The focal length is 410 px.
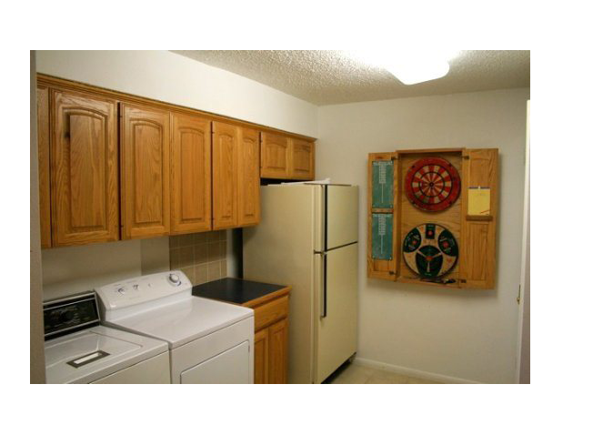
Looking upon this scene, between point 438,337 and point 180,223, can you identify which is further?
point 438,337

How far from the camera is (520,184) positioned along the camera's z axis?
305cm

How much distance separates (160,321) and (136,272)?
0.48 meters

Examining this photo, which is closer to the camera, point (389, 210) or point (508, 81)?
point (508, 81)

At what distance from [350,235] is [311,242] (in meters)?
0.64

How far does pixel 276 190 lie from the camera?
3019mm

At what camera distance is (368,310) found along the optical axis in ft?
12.1

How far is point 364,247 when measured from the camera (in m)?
3.63

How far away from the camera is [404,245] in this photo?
3.43m

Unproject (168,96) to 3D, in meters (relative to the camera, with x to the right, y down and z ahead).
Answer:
(-0.69, -0.68, 2.20)

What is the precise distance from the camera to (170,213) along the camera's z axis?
7.42 ft

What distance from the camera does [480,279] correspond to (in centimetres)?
314

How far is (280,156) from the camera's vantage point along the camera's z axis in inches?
127

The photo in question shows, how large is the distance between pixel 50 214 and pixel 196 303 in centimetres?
104

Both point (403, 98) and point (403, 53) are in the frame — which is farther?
point (403, 98)

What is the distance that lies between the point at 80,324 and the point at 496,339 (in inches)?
114

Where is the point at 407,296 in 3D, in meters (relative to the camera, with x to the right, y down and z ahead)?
(0.94, 0.62, 3.54)

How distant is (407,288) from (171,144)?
230cm

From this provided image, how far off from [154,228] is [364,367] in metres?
2.39

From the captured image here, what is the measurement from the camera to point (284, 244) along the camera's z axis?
3.01 metres

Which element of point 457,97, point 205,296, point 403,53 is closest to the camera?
point 403,53

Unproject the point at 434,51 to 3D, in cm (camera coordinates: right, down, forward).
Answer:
(68, -85, 207)

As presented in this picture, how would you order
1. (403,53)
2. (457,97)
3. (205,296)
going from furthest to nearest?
(457,97) > (205,296) > (403,53)
